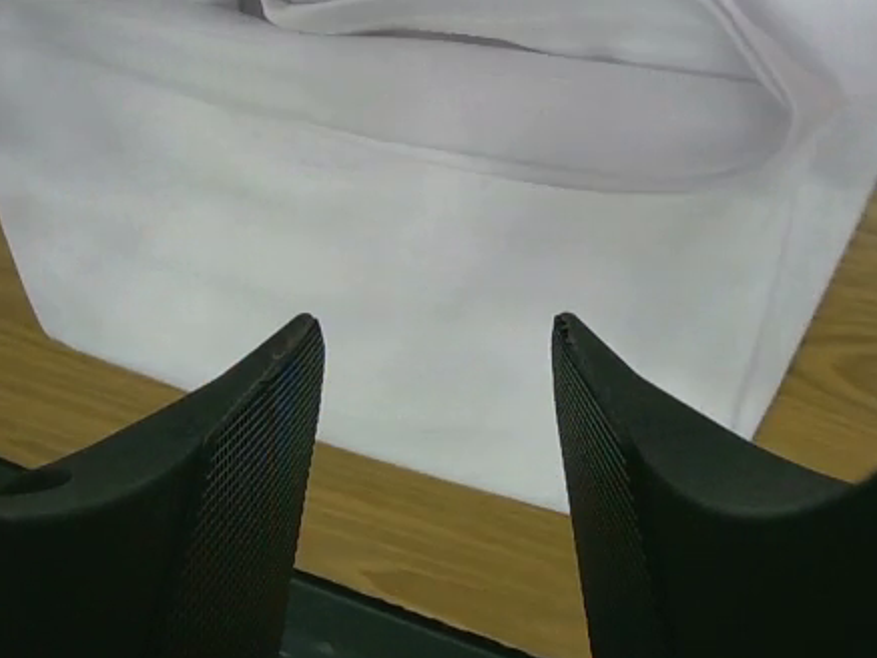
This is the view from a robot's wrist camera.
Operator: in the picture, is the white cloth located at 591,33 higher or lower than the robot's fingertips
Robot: higher
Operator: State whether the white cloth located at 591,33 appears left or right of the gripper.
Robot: right
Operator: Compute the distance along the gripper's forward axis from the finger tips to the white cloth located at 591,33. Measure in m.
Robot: 0.072
